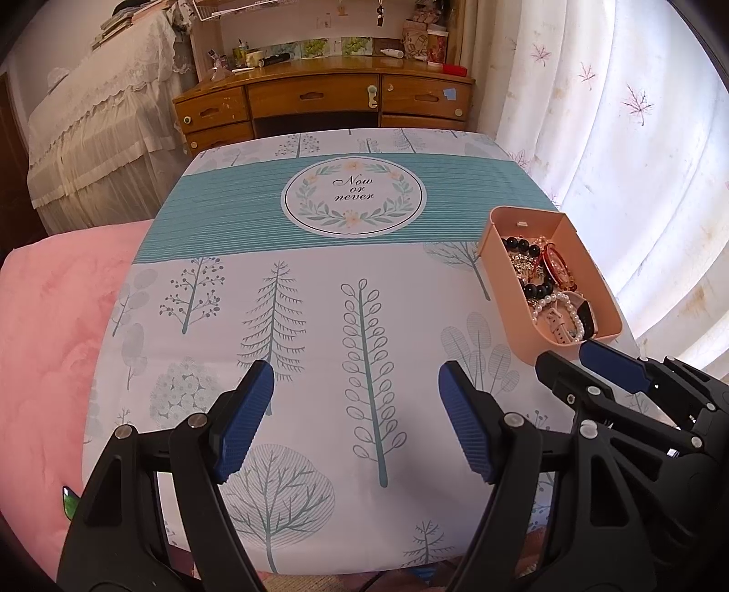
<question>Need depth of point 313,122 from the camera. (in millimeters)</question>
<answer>931 mm</answer>
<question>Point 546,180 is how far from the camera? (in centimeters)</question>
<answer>53 cm</answer>
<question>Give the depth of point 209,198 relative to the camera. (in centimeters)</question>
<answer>39 cm</answer>
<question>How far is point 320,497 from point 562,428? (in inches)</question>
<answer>8 in</answer>
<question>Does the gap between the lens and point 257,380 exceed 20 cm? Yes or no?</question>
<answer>no</answer>
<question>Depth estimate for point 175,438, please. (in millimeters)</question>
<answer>60 mm</answer>
